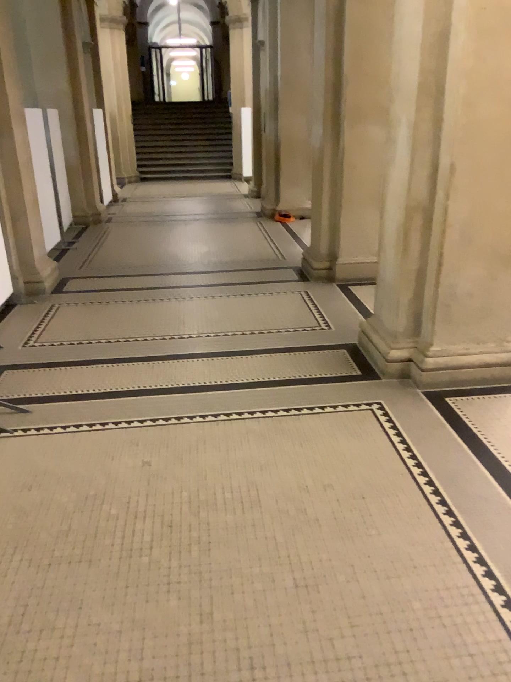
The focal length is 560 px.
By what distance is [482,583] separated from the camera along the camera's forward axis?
2342mm

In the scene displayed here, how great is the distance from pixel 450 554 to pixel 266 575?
828 mm

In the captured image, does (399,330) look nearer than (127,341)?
Yes

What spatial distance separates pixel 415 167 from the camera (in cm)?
380

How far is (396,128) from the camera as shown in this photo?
12.7 feet

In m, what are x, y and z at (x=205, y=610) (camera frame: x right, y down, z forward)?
(-0.20, 1.10, 2.25)

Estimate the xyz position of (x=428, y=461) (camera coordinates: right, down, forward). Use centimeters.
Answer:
(98, 72, 317)

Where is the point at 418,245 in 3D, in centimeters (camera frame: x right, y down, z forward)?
(113, -61, 390)

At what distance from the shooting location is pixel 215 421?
3666 millimetres

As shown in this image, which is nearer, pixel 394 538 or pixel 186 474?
pixel 394 538

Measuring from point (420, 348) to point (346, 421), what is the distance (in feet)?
2.79

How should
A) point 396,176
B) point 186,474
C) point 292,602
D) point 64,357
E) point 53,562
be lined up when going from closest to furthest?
1. point 292,602
2. point 53,562
3. point 186,474
4. point 396,176
5. point 64,357

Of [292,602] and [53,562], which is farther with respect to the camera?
[53,562]

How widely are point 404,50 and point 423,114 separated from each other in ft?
1.43

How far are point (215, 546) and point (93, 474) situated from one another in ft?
3.00

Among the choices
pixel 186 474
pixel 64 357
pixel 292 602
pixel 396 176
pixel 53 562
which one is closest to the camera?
pixel 292 602

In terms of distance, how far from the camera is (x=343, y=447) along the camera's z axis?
333 centimetres

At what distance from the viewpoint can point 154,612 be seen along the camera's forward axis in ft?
7.36

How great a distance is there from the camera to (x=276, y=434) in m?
3.49

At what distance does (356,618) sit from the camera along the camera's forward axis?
220 cm

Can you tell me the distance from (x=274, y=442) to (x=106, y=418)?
1.13m

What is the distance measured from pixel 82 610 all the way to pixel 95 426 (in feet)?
4.85

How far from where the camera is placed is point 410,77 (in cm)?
369
